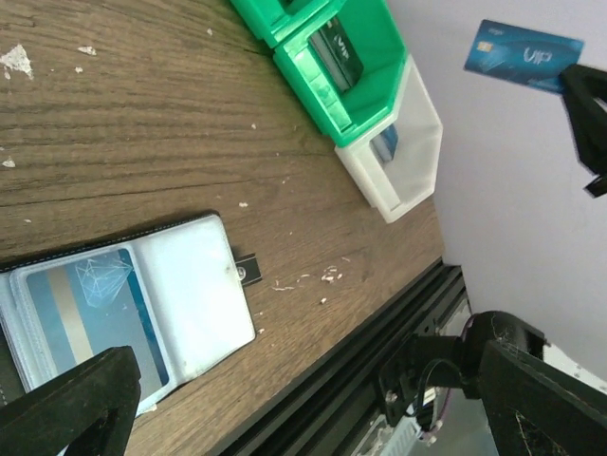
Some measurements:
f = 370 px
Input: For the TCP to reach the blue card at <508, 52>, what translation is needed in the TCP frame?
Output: right 17.4 cm; up 7.8 cm; forward 28.3 cm
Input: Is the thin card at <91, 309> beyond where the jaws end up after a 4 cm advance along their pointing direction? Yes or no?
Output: yes
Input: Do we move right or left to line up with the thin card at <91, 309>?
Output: left
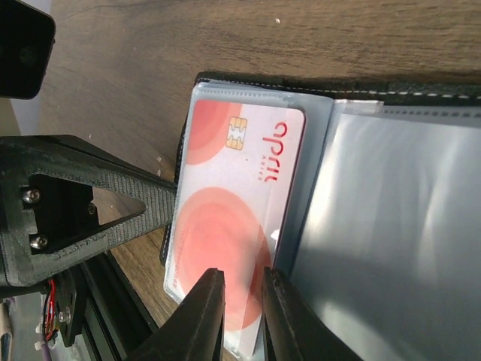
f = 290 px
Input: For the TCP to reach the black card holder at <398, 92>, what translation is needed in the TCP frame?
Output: right 4.2 cm; up 6.0 cm; forward 1.1 cm
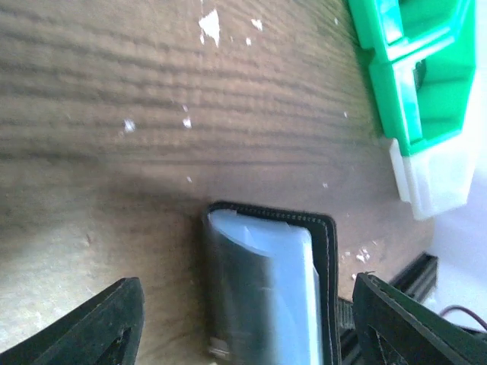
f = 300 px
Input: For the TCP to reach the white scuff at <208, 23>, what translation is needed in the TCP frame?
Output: left 2.2 cm; up 8.4 cm; forward 11.8 cm
